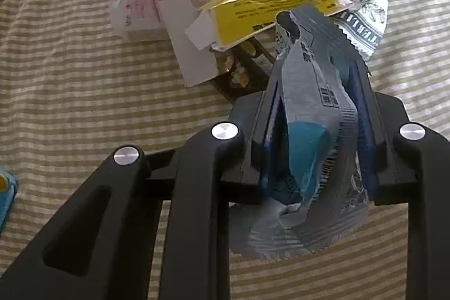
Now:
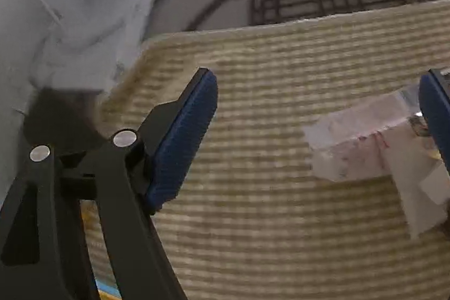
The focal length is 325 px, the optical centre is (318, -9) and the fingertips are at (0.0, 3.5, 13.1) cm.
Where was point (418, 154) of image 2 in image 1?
[188, 10]
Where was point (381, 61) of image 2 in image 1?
out of view
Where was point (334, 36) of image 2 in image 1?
out of view
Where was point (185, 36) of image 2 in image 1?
out of view
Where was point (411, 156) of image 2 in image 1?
[182, 11]
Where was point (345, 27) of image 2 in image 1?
out of view
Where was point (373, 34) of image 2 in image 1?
out of view
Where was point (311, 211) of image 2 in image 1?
[118, 72]
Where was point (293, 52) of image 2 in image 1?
out of view
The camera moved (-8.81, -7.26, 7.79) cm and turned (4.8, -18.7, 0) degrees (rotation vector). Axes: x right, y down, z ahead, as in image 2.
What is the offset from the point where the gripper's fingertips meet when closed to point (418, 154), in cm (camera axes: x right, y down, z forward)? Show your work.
Match in image 1: (188, 10)
Lens distortion: too large to triangulate
Estimated depth ≈ 19.0 cm
Right of the camera ≈ 6.7 cm
Down from the camera ≈ 10.9 cm
From the fingertips = (right, down, depth) - fingertips = (6.7, 10.9, 19.0) - (0.0, 3.5, 13.1) = (6.7, 7.4, 5.9) cm
Would closing now pinch that exact spot? no
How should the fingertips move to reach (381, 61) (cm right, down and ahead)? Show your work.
Match in image 1: out of view, so can't triangulate
Estimated depth ≈ 29.5 cm
Right of the camera ≈ 5.9 cm
Down from the camera ≈ 6.6 cm
From the fingertips = (right, down, depth) - fingertips = (5.9, 6.6, 29.5) - (0.0, 3.5, 13.1) = (5.9, 3.1, 16.4) cm
Would closing now pinch that exact spot? no
